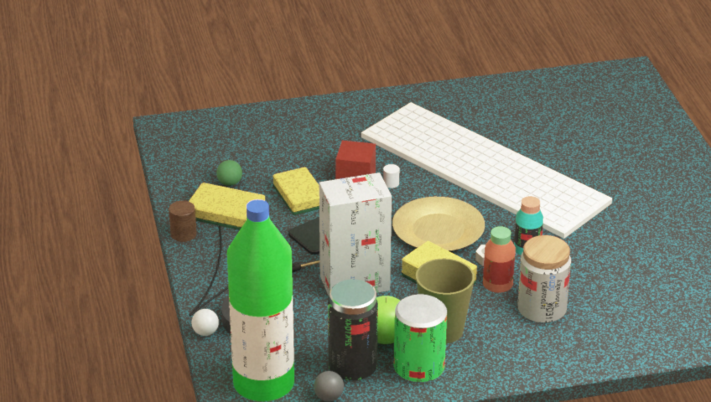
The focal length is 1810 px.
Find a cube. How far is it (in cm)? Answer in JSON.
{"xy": [355, 159], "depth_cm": 296.6}
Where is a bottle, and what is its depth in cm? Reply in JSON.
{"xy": [527, 222], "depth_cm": 281.0}
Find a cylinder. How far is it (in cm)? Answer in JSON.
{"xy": [391, 176], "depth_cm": 298.6}
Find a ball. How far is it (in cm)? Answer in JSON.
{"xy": [229, 172], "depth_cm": 297.5}
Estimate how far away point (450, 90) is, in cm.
324.8
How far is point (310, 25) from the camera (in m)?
5.08
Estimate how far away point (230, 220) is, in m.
2.90
